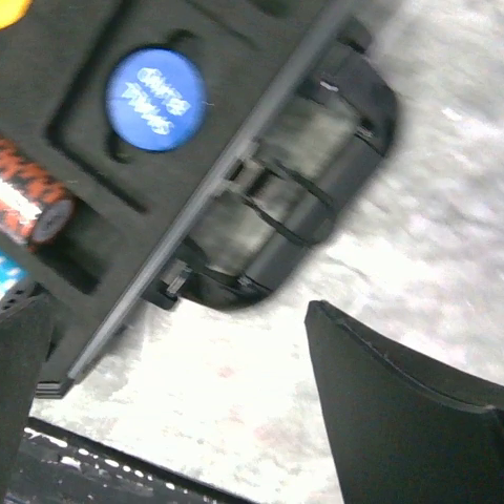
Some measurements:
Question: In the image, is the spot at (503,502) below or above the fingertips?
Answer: below

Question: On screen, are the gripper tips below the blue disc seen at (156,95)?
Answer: yes

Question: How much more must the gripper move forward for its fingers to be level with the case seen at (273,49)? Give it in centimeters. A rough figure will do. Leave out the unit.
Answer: 10

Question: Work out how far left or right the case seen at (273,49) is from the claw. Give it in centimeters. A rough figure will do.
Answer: right 4

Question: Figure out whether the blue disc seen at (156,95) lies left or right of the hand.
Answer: left

